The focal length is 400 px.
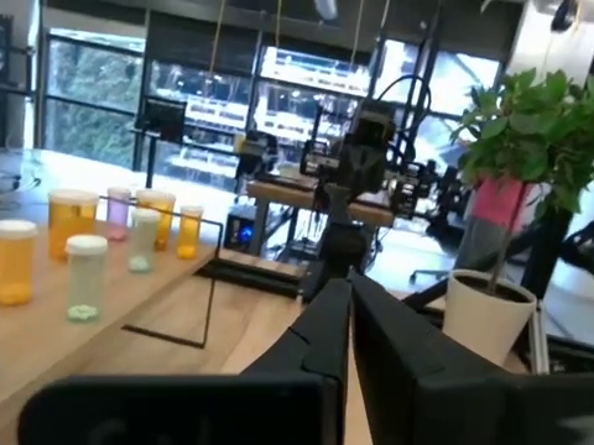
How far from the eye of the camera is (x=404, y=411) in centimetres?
6.3

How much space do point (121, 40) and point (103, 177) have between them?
5.074 feet

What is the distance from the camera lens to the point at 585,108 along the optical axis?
48.4cm

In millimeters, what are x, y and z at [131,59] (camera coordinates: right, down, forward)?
(-1849, -1823, 4548)

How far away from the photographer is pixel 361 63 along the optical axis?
433.4 cm

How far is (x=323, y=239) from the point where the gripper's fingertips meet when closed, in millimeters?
654

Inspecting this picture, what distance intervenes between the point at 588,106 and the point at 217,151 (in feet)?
14.213

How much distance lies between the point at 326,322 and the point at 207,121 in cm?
473.6

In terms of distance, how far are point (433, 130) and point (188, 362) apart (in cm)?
367.5

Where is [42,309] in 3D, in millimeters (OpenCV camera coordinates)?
(-195, 67, 311)

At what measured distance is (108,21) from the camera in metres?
4.523

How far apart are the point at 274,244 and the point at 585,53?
3.694 meters

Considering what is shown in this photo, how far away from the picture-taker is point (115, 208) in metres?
0.481

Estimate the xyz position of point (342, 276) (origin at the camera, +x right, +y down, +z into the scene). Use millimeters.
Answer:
(88, 105, 778)

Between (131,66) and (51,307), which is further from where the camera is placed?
(131,66)

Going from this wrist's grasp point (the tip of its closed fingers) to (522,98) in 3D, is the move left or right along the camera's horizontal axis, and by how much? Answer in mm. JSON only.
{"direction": "right", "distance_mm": 283}

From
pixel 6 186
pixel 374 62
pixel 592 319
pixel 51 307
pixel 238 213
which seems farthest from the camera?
pixel 374 62

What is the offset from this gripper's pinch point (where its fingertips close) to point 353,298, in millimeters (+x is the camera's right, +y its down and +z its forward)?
(-1, -3, -17)

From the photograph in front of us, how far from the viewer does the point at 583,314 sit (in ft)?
11.228

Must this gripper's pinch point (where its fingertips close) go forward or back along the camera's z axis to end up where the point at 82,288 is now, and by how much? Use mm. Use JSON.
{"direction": "forward", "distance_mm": 193}

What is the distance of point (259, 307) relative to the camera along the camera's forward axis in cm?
71.9

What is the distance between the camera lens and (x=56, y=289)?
0.344 metres

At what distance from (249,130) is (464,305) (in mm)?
4105

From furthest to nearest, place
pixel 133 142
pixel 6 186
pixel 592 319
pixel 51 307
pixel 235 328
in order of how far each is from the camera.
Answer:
pixel 133 142
pixel 6 186
pixel 592 319
pixel 235 328
pixel 51 307

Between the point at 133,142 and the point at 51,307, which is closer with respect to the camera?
the point at 51,307

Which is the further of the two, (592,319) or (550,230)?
(592,319)

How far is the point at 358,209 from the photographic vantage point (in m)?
2.027
